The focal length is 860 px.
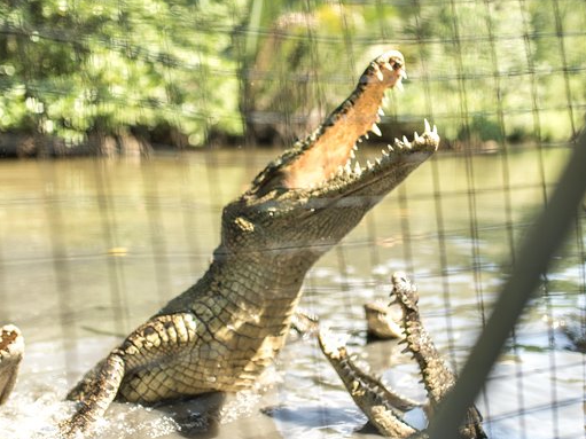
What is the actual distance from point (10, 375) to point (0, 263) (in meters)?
2.76

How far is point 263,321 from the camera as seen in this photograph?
4.14 m

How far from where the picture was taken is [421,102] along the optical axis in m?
17.4

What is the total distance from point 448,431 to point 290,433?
9.12ft

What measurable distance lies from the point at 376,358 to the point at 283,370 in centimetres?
60

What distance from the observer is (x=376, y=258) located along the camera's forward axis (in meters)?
7.14

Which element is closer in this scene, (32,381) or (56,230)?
(32,381)

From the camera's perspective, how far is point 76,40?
295 cm

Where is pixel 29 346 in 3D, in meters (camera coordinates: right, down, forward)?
(-1.58, 0.76, 5.13)

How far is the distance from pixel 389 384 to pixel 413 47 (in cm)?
1221

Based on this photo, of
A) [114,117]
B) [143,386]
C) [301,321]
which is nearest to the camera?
[143,386]

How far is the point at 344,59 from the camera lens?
14868 millimetres

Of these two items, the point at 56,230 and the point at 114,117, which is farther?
the point at 56,230

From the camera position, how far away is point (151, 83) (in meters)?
5.19

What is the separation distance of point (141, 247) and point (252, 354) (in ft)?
12.7

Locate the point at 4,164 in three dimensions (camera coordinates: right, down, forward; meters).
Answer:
(-3.53, -0.67, 10.44)

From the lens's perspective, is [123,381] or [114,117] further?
[114,117]

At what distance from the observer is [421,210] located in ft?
33.0

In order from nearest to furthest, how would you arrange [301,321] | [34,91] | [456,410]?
1. [456,410]
2. [34,91]
3. [301,321]

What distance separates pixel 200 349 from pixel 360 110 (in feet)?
4.49

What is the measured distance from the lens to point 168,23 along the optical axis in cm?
427

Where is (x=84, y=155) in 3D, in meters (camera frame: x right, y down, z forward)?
(-2.71, -0.83, 11.13)

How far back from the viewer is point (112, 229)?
8.51 m
